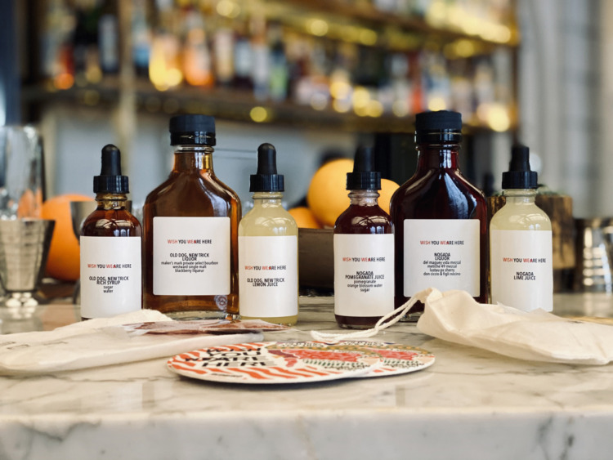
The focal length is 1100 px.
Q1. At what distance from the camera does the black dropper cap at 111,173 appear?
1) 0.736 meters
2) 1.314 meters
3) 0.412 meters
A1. 1

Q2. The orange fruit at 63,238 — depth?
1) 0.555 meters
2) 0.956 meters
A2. 2

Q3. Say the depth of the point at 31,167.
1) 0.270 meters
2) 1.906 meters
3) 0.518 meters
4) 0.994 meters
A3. 4

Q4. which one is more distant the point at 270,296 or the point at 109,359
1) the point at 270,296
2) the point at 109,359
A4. 1

